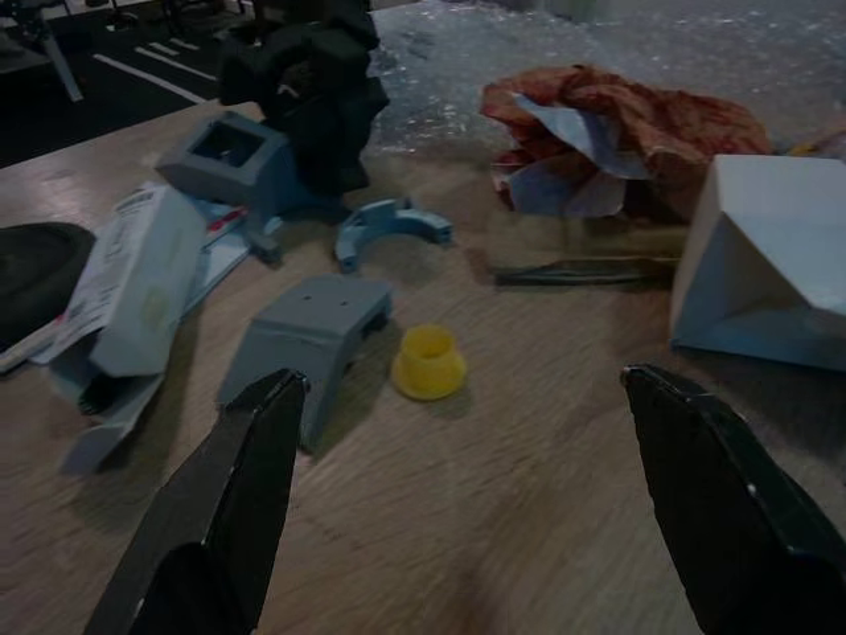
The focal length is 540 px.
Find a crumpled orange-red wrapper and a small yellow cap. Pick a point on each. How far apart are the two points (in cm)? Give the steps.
Crumpled orange-red wrapper: at (627, 136), depth ≈ 25.8 cm
Small yellow cap: at (428, 365), depth ≈ 20.8 cm
Difference in the image plane ≈ 14.2 cm
Depth difference = 25.8 − 20.8 = 5.0 cm
Distance = √(difference in the image plane² + depth difference²) = √(14.2² + 5.0²) = 15.1 cm
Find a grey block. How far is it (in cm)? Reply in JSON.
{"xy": [311, 331], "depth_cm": 21.4}
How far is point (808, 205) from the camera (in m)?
0.19
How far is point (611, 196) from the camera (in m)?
0.28
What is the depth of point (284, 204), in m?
0.31
